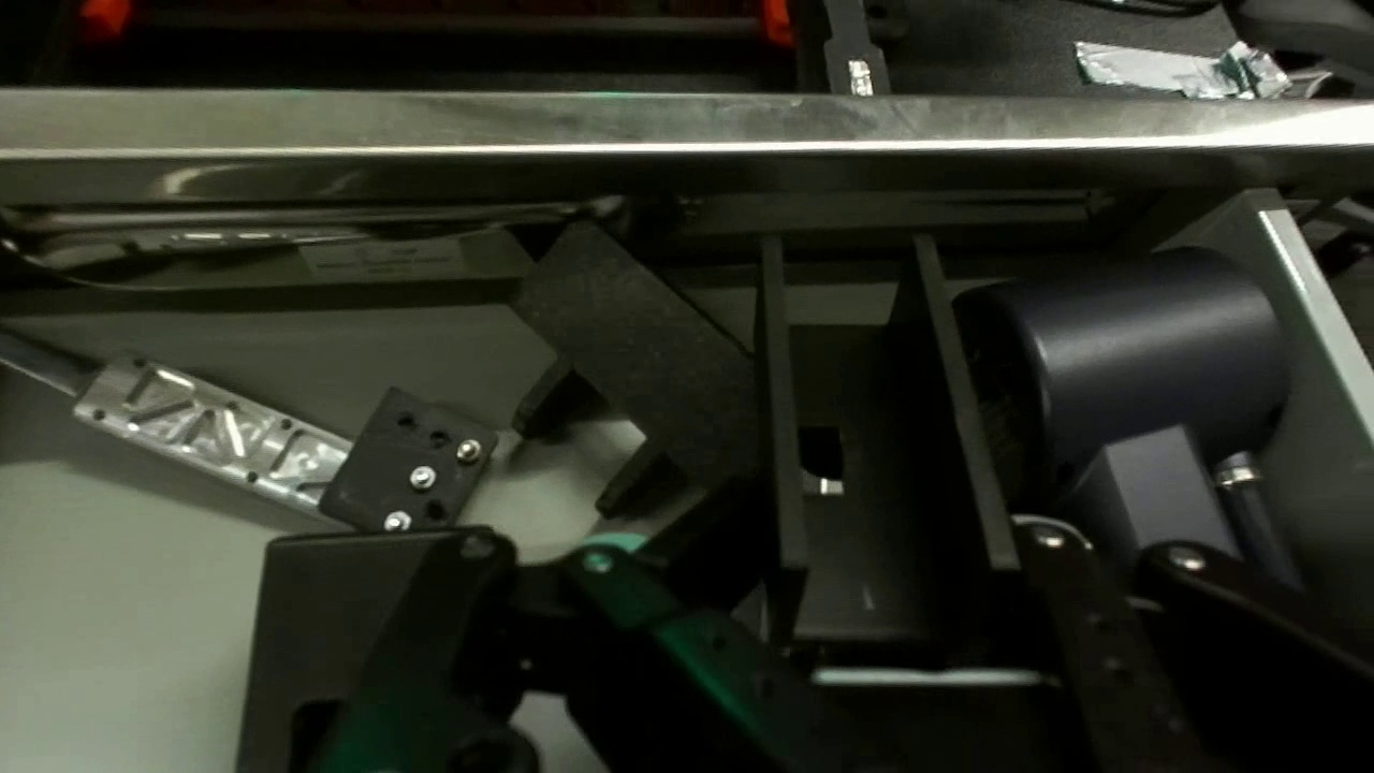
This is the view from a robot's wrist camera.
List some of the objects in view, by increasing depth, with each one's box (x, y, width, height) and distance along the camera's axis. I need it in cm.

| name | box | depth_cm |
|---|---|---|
| silver metal bar | [0, 89, 1374, 117] | 15.1 |
| dark gray plastic part | [956, 248, 332, 252] | 18.4 |
| black plastic bracket | [512, 222, 246, 292] | 18.8 |
| black plastic bracket | [319, 388, 178, 143] | 19.5 |
| silver metal bar | [74, 358, 278, 167] | 19.6 |

